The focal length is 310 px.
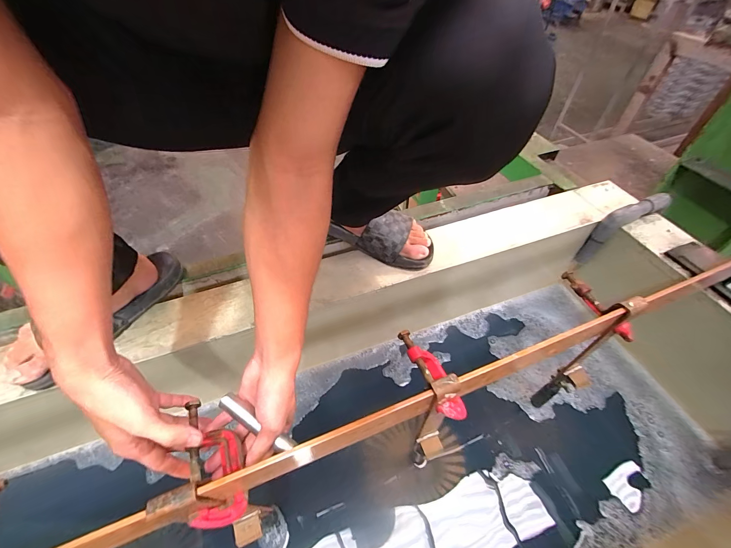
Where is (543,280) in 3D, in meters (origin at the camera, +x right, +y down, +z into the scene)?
(0.472, 0.017, 0.828)

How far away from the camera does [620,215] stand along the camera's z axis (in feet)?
2.09

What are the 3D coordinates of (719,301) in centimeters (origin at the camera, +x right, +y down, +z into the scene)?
(62.0, 4.8, 54.7)

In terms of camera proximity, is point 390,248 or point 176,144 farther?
point 390,248

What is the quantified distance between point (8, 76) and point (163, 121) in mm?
156

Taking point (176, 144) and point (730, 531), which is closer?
point (176, 144)

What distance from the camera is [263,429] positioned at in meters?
0.35

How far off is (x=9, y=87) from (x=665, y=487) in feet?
3.25

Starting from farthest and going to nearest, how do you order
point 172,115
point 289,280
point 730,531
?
point 730,531 → point 172,115 → point 289,280

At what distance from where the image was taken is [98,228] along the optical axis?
275 mm

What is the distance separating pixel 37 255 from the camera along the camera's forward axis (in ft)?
0.82

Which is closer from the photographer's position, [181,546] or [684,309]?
[181,546]

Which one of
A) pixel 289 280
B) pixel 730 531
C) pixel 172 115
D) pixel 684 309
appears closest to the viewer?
pixel 289 280

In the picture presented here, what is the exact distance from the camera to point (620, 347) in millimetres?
719

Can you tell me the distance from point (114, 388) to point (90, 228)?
14.7 centimetres

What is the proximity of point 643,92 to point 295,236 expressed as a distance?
2.38 meters

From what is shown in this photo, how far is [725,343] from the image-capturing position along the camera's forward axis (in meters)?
0.57

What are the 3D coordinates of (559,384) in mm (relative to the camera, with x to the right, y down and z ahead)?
(344, 196, 553)

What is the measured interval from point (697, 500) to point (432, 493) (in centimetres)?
46.1

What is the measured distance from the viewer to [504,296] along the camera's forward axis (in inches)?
31.80

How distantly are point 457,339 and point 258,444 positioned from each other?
51.7 cm

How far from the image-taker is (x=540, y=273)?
840 millimetres

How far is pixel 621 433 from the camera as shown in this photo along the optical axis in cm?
62.6
